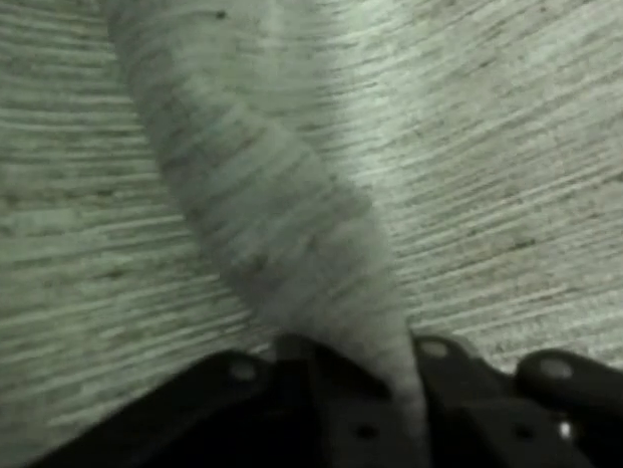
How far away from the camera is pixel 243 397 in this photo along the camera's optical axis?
11.4cm

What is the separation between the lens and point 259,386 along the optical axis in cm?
11.7

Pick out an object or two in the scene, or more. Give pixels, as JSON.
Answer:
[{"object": "ribbed grey curtains", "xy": [255, 192]}]

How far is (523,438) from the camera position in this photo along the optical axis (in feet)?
0.33

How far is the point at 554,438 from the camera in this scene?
10.1cm

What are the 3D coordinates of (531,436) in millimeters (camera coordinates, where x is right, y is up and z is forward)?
(28, -26, 101)

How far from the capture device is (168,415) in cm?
10.6

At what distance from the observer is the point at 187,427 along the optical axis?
0.10m

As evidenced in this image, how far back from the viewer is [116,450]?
0.10 m

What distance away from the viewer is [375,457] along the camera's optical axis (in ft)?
0.31

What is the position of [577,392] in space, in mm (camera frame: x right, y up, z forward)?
(40, -24, 121)
